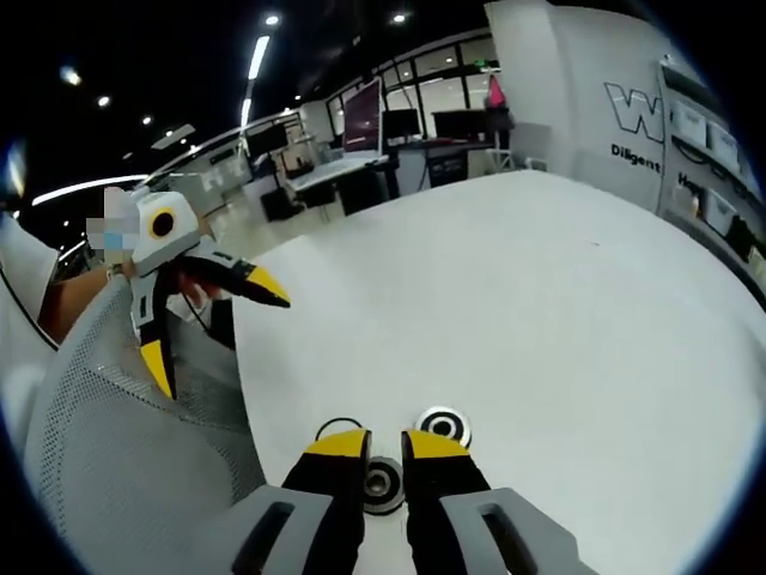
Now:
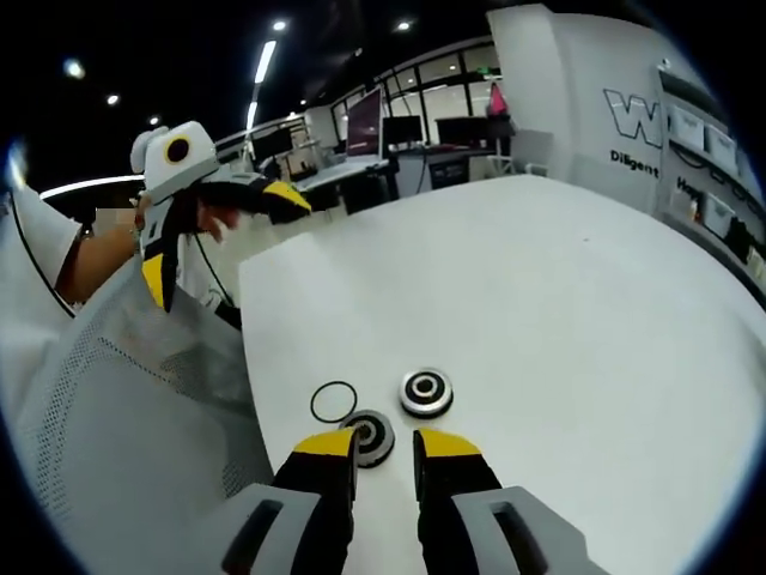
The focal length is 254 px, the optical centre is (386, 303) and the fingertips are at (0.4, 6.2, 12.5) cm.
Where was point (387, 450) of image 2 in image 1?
[401, 499]
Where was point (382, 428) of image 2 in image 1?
[396, 476]
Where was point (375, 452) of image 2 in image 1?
[389, 503]
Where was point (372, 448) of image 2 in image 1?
[387, 499]
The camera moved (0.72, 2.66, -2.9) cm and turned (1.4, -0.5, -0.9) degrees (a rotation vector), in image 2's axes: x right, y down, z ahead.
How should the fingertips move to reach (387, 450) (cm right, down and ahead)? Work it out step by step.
Match in image 1: (401, 499)
Lens distortion: too large to triangulate
Estimated depth ~ 15.4 cm
Right of the camera ~ 0.1 cm
Down from the camera ~ 10.1 cm
From the fingertips = (right, down, depth) - fingertips = (0.1, 10.1, 15.4) - (0.4, 6.2, 12.5) = (-0.3, 3.9, 2.9) cm
Would closing now pinch that exact spot? no
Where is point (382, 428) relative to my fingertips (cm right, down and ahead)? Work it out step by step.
Match in image 1: (396, 476)
Lens distortion: too large to triangulate
Estimated depth ~ 16.4 cm
Right of the camera ~ -0.3 cm
Down from the camera ~ 8.8 cm
From the fingertips = (right, down, depth) - fingertips = (-0.3, 8.8, 16.4) - (0.4, 6.2, 12.5) = (-0.7, 2.6, 3.9) cm
Would closing now pinch that exact spot? no
